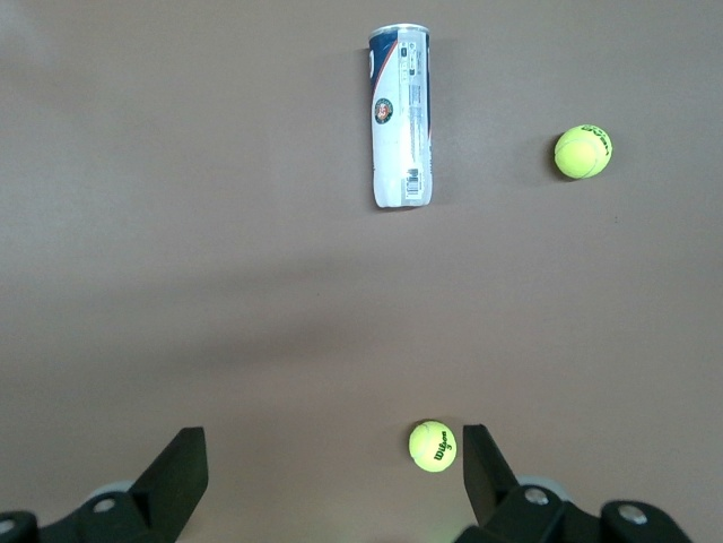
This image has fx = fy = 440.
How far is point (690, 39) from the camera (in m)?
0.568
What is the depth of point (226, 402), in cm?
66.2
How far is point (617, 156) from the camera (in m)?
0.595
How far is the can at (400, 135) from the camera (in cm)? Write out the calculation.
Actual size: about 20.9 cm
Edges: (398, 24), (402, 206)
Size in the image = sqrt((402 - 398)^2 + (206 - 24)^2) = 182 px
Depth = focal length * actual size / size in the image = 440 * 20.9 / 182 = 50.5 cm
